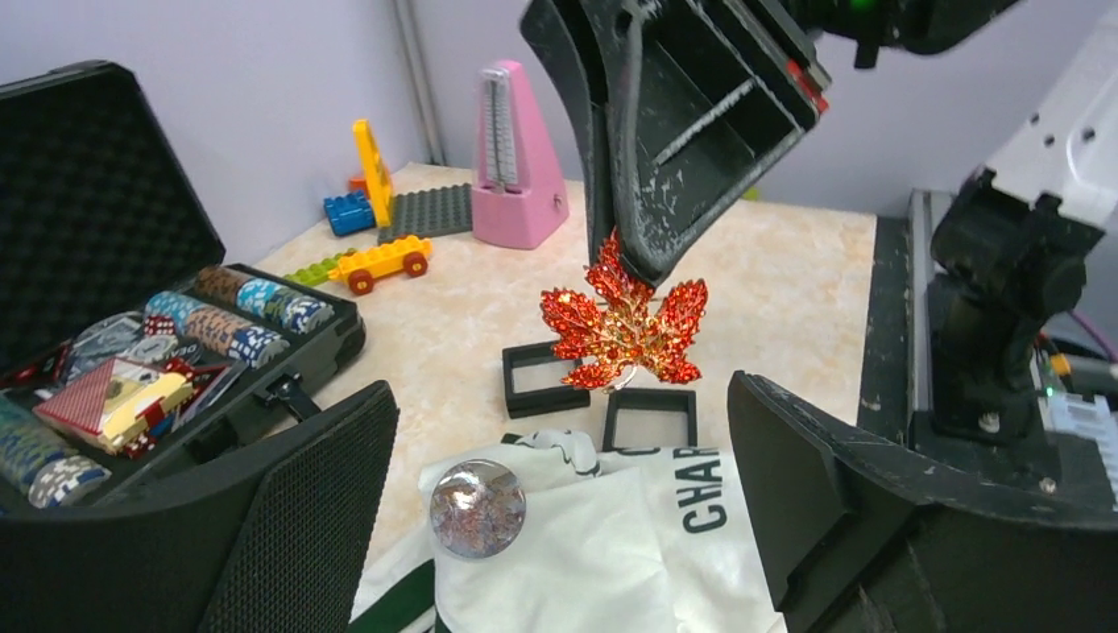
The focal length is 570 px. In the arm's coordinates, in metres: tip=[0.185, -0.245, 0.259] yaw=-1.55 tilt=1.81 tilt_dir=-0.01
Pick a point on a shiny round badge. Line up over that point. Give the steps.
Shiny round badge: at (479, 504)
Going straight down, the gripper lands at: (568, 390)
Offset right in the image ≈ -0.057 m
Offset up in the image ≈ 0.052 m (as if seen from straight overhead; perspective puts the point's pixel below the landing spot)
Image right, in the arm's axes = (cos(yaw), sin(yaw)) = (cos(-1.55), sin(-1.55)) = (0.021, -1.000)
Image up, in the arm's axes = (-sin(yaw), cos(yaw)) = (1.000, 0.021)
Move = offset right · image right + offset up · image up = -0.057 · (0.021, -1.000) + 0.052 · (1.000, 0.021) = (0.051, 0.058) m
New position = tip + move = (0.185, -0.245) + (0.051, 0.058) = (0.236, -0.187) m
Length of the move = √(0.051² + 0.058²) = 0.077 m
Lined up before the move (within 0.02 m)? 0.077 ≥ 0.02, so no
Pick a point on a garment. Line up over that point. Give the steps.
Garment: at (630, 557)
Going straight down, the gripper lands at: (568, 390)
Offset right in the image ≈ 0.009 m
Offset up in the image ≈ 0.064 m (as if seen from straight overhead; perspective puts the point's pixel below the landing spot)
Image right, in the arm's axes = (cos(yaw), sin(yaw)) = (cos(-1.55), sin(-1.55)) = (0.021, -1.000)
Image up, in the arm's axes = (-sin(yaw), cos(yaw)) = (1.000, 0.021)
Move = offset right · image right + offset up · image up = 0.009 · (0.021, -1.000) + 0.064 · (1.000, 0.021) = (0.064, -0.008) m
New position = tip + move = (0.185, -0.245) + (0.064, -0.008) = (0.249, -0.253) m
Length of the move = √(0.064² + (-0.008)²) = 0.064 m
Lined up before the move (within 0.02 m)? 0.064 ≥ 0.02, so no
